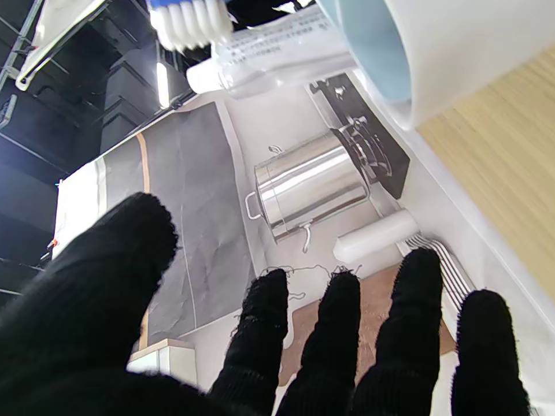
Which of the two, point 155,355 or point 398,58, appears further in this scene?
point 155,355

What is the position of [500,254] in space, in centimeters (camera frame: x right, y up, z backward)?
(35.9, -7.5, -47.6)

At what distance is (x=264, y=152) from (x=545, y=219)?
637 mm

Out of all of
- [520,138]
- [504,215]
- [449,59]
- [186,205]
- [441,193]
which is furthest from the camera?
[186,205]

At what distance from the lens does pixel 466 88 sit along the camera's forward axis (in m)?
0.13

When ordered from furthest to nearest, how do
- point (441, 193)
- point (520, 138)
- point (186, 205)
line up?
1. point (186, 205)
2. point (441, 193)
3. point (520, 138)

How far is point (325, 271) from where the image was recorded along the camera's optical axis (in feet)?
2.18

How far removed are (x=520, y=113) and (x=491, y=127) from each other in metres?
0.06

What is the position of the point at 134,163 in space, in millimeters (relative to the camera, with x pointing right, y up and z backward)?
(-424, 132, -984)

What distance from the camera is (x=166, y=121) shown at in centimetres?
100.6

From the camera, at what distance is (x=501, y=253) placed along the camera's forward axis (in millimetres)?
469

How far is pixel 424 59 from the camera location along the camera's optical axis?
0.339 feet

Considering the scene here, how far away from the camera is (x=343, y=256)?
63.2 cm

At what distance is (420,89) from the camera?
11.5 cm

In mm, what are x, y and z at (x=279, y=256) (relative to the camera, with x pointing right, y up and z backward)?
(7, -113, -724)

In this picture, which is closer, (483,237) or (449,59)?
(449,59)

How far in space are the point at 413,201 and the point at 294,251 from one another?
0.28 m

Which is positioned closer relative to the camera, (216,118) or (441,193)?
(441,193)

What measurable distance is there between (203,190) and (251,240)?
0.678 ft

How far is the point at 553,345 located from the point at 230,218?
2.143 ft

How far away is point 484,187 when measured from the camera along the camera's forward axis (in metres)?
0.41

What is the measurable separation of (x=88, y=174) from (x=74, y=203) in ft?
0.32

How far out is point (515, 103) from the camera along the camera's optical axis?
0.25 metres
